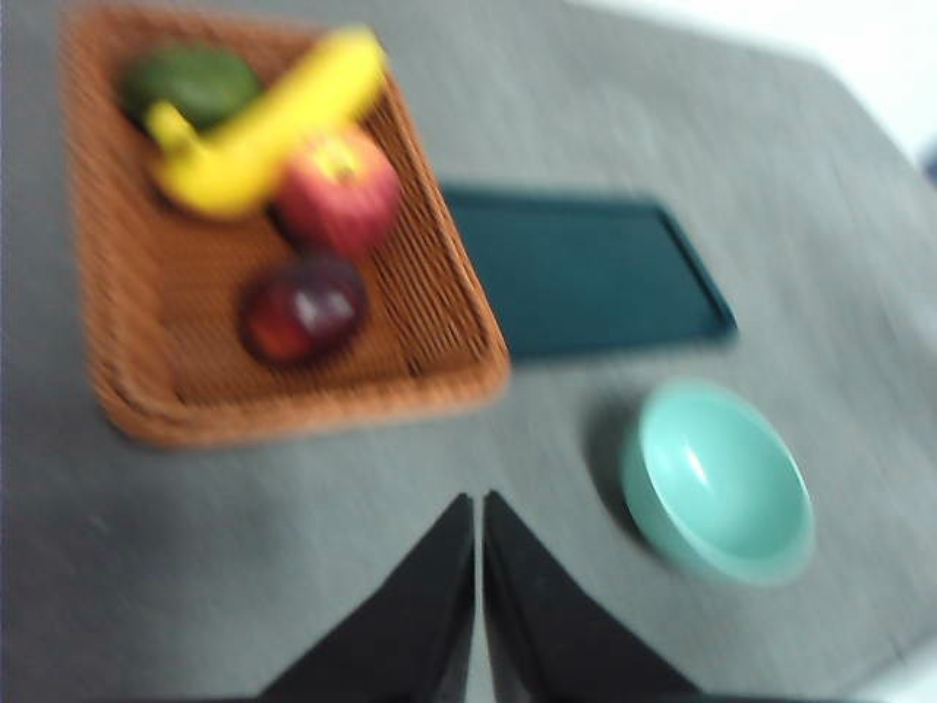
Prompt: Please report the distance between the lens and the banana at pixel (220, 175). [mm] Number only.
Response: 353

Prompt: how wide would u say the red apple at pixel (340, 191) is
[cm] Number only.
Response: 6.6

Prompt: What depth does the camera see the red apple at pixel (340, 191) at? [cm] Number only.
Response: 36.6

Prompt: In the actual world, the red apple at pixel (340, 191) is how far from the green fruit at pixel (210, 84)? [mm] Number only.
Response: 107

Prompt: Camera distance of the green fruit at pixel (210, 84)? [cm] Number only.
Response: 38.9

